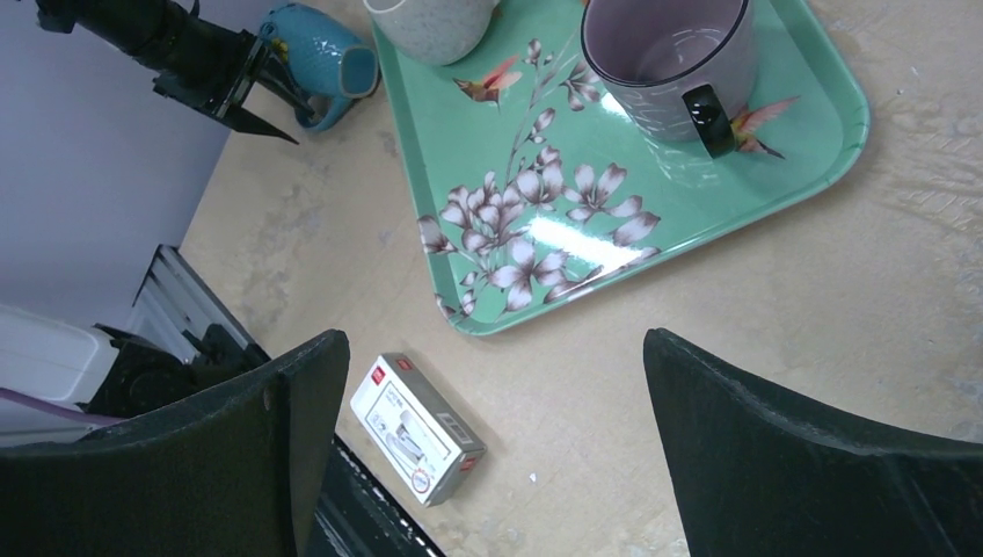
teleop check: sideways distance from claw to the grey ribbed mug at pixel x=435, y=29? In centimeters, please. 5.0 to the left
teleop check: sideways distance from claw to the small box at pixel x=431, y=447? In centimeters, please. 4.9 to the left
teleop check: sideways distance from claw to the tray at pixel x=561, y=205? In centimeters, please. 4.7 to the right
depth of the tray
In centimeters, please. Digits only. 37.6
